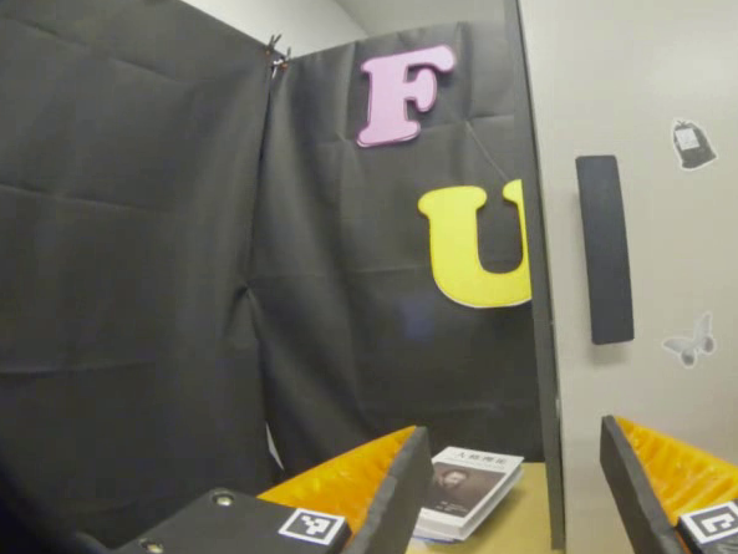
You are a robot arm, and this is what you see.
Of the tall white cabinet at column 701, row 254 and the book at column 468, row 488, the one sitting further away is the book.
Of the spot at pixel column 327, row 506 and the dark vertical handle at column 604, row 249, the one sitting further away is the dark vertical handle at column 604, row 249.
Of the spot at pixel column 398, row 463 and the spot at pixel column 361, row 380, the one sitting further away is the spot at pixel column 361, row 380.
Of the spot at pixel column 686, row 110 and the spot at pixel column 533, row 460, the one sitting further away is the spot at pixel column 533, row 460.
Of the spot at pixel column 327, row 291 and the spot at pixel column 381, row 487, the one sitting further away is the spot at pixel column 327, row 291.
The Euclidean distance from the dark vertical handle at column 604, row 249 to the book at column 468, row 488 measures 22.8 centimeters.
